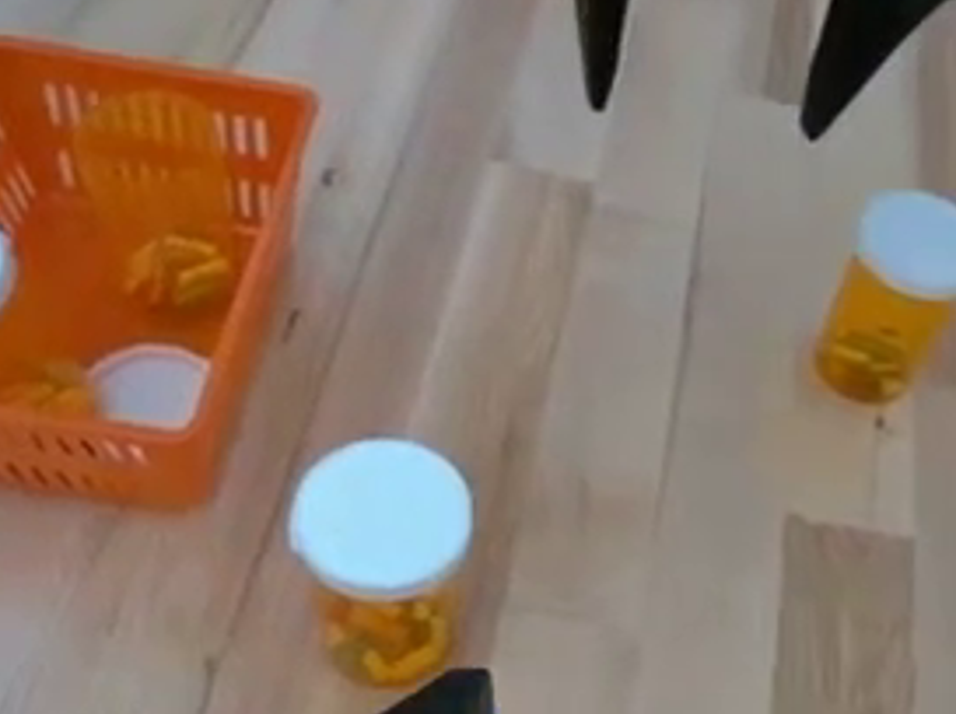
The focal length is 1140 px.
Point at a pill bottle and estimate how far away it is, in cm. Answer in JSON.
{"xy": [379, 505], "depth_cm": 28.8}
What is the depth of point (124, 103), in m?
0.381
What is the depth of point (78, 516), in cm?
34.5
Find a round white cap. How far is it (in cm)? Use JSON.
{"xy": [926, 250], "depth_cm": 37.7}
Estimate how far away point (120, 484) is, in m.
0.335
